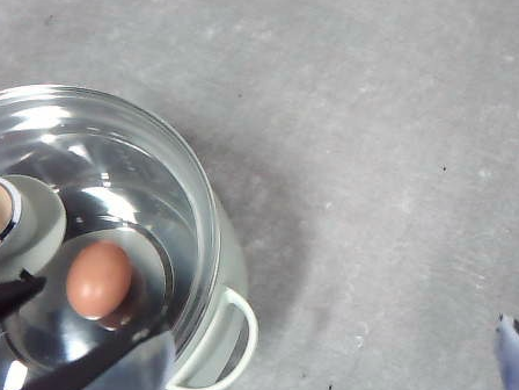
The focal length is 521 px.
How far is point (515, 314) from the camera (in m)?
0.465
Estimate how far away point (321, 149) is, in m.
0.525
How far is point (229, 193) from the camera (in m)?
0.503
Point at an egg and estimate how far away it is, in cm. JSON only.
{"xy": [98, 279], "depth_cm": 38.3}
